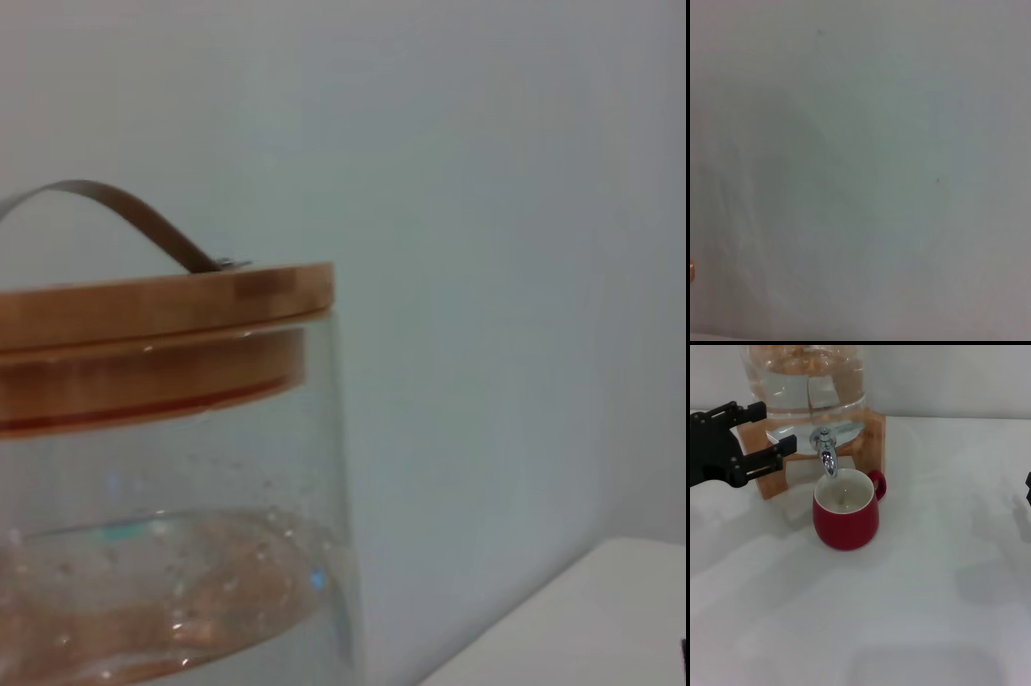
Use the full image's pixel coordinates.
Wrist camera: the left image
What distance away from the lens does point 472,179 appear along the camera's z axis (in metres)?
0.649

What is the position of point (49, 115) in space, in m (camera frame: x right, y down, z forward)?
(-0.121, -0.095, 0.357)

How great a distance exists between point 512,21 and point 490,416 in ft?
0.980

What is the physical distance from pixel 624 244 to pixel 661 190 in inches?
3.34

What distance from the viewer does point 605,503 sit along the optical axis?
2.796 feet

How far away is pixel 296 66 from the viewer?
1.623 feet

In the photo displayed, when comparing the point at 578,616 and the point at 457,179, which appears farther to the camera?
the point at 578,616

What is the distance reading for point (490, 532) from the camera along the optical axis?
0.711 m

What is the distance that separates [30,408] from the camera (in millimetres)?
195

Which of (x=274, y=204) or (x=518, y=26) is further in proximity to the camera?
(x=518, y=26)

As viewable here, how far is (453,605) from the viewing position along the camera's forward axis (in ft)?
2.221

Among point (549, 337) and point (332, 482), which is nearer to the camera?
point (332, 482)

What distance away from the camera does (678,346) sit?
36.97 inches

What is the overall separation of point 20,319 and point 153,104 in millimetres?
252

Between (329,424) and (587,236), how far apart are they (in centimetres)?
34.9

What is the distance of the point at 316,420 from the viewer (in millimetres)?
548

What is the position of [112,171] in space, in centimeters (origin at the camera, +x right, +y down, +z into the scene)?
(-10.4, -7.7, 38.8)
